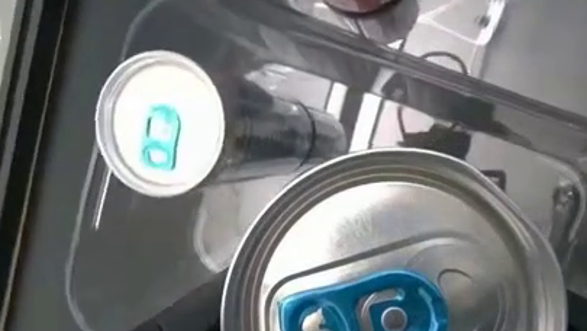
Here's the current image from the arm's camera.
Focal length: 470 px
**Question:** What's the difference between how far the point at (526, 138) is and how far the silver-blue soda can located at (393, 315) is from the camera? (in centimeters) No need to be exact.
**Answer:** Approximately 19 centimeters

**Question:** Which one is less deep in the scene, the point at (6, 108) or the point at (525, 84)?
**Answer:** The point at (525, 84)

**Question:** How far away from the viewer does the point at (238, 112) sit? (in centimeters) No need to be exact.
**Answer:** Approximately 18 centimeters

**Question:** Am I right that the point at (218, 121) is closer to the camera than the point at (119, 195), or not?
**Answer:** Yes

